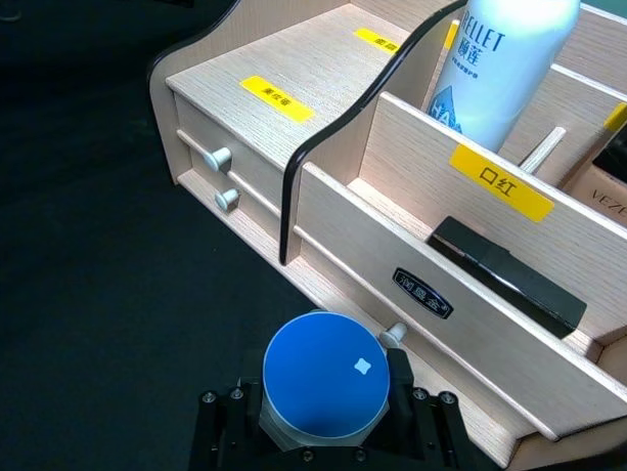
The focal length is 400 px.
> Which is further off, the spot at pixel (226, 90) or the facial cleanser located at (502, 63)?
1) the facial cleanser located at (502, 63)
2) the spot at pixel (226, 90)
2)
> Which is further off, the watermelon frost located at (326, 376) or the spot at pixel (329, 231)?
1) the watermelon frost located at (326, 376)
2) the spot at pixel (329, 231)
2)
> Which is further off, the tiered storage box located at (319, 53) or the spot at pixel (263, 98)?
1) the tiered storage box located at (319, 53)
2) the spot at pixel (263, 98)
1)
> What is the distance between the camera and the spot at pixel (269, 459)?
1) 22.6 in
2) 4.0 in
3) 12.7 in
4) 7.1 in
2)
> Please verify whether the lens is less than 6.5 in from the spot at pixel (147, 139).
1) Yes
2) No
2)
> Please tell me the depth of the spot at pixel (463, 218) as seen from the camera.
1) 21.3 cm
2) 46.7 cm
1)
